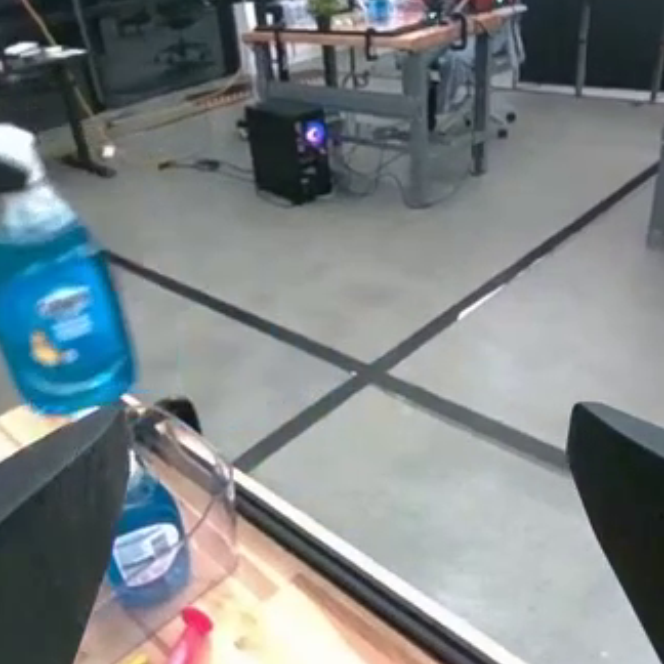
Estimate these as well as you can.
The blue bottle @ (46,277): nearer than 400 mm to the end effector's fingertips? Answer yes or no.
Yes.
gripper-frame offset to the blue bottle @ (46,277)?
Left 148 mm, down 45 mm, forward 246 mm.
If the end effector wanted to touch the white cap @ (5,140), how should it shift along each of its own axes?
Left 162 mm, up 25 mm, forward 252 mm.
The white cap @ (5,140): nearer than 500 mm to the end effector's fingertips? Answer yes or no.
Yes.
